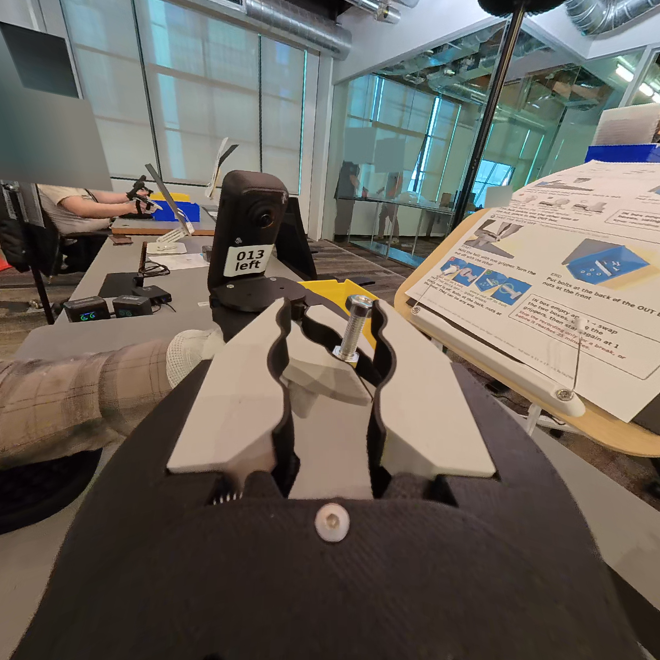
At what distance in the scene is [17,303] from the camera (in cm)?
213.5

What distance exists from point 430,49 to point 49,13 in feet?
13.694

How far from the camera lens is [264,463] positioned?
70 millimetres

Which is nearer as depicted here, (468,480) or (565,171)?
(468,480)

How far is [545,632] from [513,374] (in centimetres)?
29.5

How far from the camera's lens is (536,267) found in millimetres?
348

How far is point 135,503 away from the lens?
56mm

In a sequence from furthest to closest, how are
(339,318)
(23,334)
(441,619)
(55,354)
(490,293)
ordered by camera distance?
(23,334), (55,354), (490,293), (339,318), (441,619)

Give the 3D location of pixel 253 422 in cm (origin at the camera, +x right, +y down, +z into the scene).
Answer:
(-2.0, 2.4, 7.2)

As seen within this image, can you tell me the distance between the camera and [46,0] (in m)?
3.049

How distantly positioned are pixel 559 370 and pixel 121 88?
5.524 meters

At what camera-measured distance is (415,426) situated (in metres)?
0.072

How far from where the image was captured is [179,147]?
422.6 centimetres

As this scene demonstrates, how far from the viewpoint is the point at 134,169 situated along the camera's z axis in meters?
4.082

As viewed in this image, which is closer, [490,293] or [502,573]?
[502,573]

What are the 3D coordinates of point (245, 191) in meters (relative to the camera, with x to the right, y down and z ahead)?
(-0.055, -0.089, 0.180)

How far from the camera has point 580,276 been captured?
0.315 metres

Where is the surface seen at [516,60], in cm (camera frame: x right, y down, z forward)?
(211.4, -305.3, 316.9)

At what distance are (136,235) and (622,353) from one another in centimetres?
200.9

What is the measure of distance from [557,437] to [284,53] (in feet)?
19.261

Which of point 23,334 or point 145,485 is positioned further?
point 23,334

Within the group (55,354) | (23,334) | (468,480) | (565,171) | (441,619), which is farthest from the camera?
(23,334)

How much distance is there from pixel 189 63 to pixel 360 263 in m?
3.597
